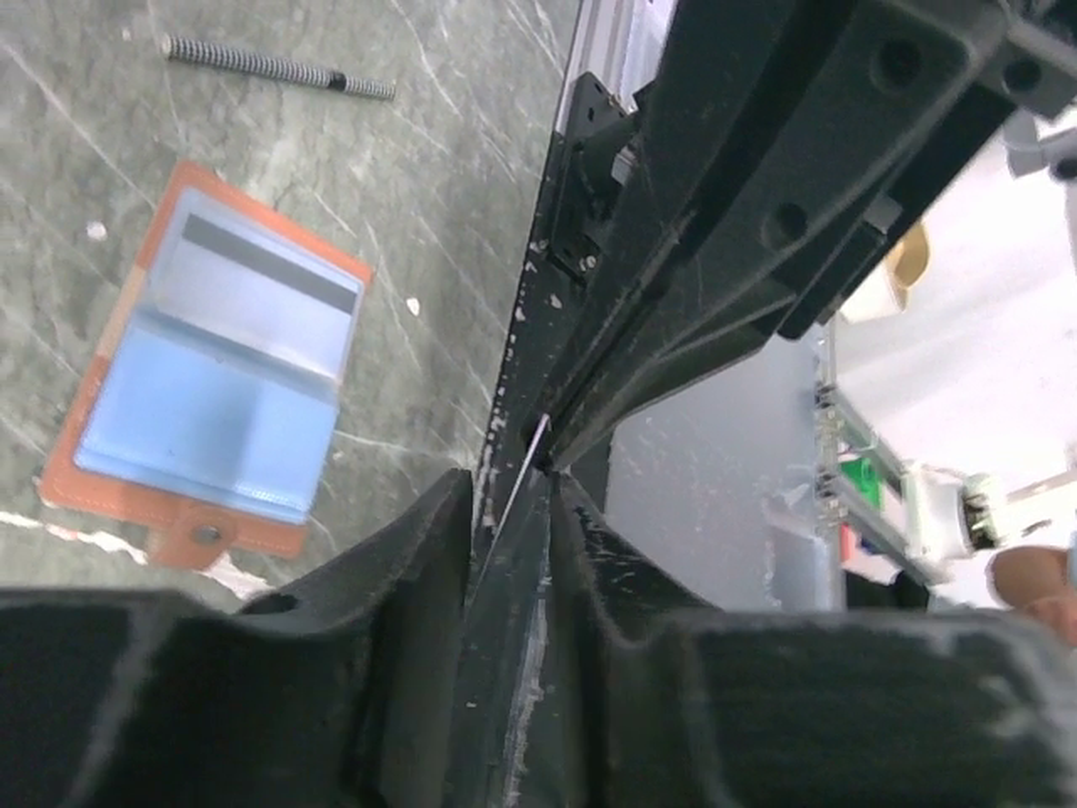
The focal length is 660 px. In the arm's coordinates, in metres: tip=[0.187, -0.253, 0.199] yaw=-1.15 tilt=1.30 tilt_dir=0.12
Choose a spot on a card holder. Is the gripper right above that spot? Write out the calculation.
Card holder: pixel (196, 436)
Where the gripper would land: (218, 545)
Error right in the picture ≈ -0.019 m
Error up in the picture ≈ 0.043 m
Picture right, in the arm's axes = (cos(yaw), sin(yaw)) = (cos(-1.15), sin(-1.15)) = (0.408, -0.913)
Picture up, in the arm's axes = (-sin(yaw), cos(yaw)) = (0.913, 0.408)
Move = error right × picture right + error up × picture up = -0.019 × (0.408, -0.913) + 0.043 × (0.913, 0.408) = (0.032, 0.035) m
Target = tip + move = (0.187, -0.253) + (0.032, 0.035) = (0.219, -0.218) m
Distance to move = √(0.032² + 0.035²) = 0.047 m
Lined up (within 0.02 m)? 0.047 ≥ 0.02, so no
